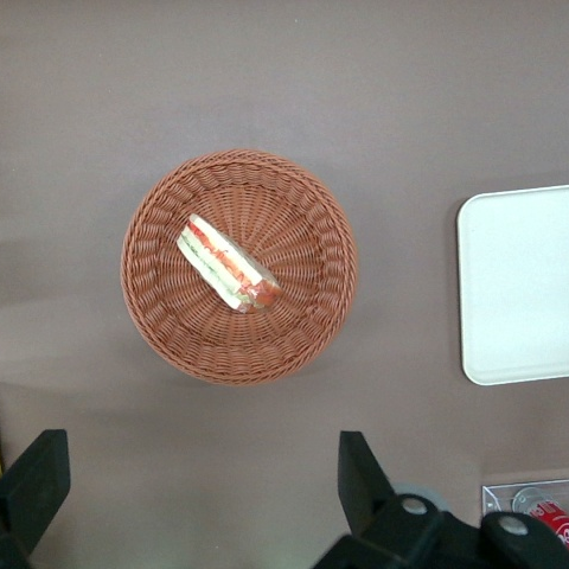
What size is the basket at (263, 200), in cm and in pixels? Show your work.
Actual span ≈ 29.2 cm
Edge pixels: (156, 350), (322, 184)
Span in the image = √((322 - 156)² + (350 - 184)²) = 235 px
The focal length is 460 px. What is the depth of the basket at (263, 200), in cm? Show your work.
Depth = focal length × actual span / span in the image = 460 × 29.2 / 235 = 57.2 cm
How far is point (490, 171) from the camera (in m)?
0.609
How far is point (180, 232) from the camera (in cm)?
60.7
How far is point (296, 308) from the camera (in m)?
0.620
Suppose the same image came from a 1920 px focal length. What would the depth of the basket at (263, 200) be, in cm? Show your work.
Depth = focal length × actual span / span in the image = 1920 × 29.2 / 235 = 238.6 cm
